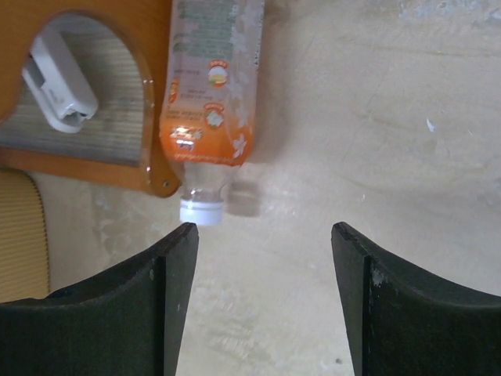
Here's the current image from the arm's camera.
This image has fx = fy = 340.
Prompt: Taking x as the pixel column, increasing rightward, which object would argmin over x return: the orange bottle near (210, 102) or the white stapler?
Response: The white stapler.

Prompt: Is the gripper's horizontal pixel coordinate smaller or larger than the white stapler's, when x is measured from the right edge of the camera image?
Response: Smaller.

